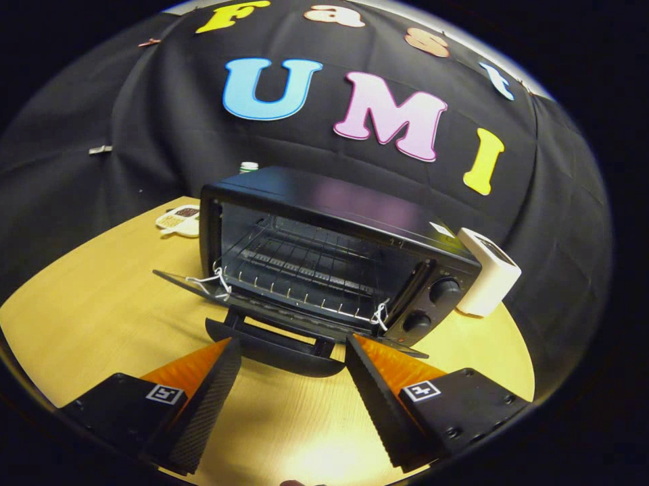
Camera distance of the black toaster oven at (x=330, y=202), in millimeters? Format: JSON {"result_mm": 246}
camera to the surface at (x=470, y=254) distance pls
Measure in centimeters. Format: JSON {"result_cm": 23.1}
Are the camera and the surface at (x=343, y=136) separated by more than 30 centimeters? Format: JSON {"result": true}
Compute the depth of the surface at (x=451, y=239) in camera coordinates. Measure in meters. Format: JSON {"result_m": 0.260}
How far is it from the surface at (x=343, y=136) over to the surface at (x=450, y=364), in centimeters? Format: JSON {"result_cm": 75.9}
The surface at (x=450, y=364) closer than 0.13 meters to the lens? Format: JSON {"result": false}
